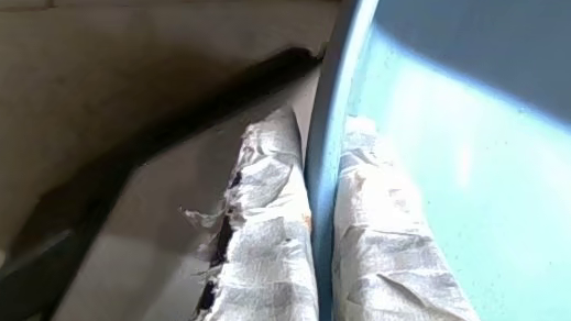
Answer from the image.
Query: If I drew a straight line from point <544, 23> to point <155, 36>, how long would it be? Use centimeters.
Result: 52.7 cm
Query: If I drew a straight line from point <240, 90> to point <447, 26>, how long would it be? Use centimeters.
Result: 32.1 cm
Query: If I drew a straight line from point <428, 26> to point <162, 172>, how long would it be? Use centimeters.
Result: 31.2 cm
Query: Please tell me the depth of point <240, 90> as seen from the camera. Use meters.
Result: 0.467 m
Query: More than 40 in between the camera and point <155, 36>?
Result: No
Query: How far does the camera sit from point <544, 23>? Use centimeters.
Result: 16.5 cm
